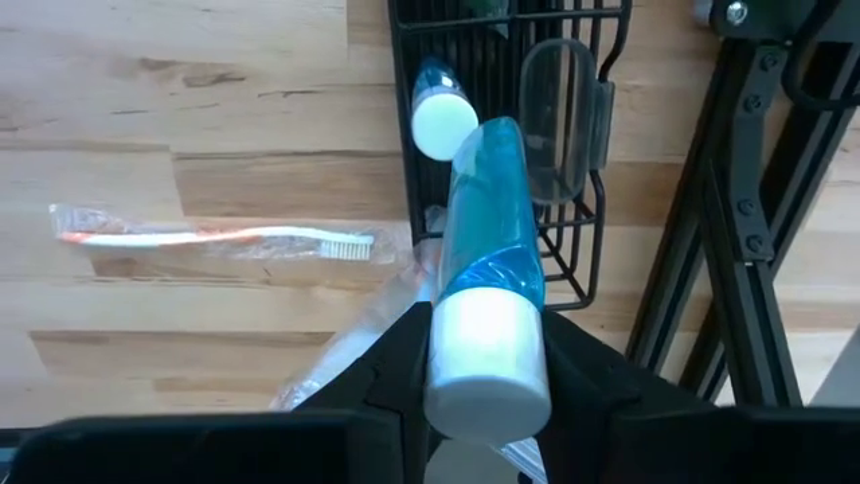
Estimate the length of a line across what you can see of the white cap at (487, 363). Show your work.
Physical span ≈ 2.9 cm
Edges: (487, 288), (487, 442)
Span in pixels = 442 − 288 = 154 px
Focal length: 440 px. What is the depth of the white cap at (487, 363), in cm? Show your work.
Distance = focal length × physical span / span in pixels = 440 × 2.9 / 154 = 8.3 cm
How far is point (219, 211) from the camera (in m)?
0.258
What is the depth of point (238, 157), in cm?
24.3
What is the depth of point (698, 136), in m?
0.250
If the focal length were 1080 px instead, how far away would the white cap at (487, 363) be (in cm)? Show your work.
Distance = focal length × physical span / span in pixels = 1080 × 2.9 / 154 = 20.3 cm
